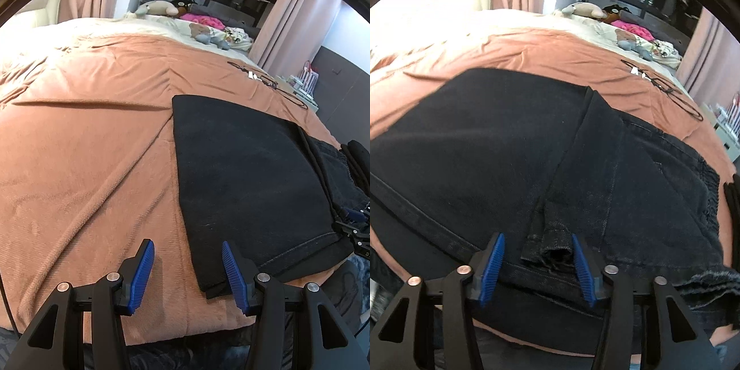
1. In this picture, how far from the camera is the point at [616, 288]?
6.7 centimeters.
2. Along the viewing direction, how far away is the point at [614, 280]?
7.2 centimeters.
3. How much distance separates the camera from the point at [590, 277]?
7.8 centimeters.
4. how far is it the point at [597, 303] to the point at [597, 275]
1.5 centimeters.
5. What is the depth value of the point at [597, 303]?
6.5 centimeters.
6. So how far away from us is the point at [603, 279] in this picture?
7.6 centimeters.
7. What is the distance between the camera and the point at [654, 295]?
6.2 centimeters.
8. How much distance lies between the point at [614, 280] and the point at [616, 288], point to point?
0.5 centimeters.
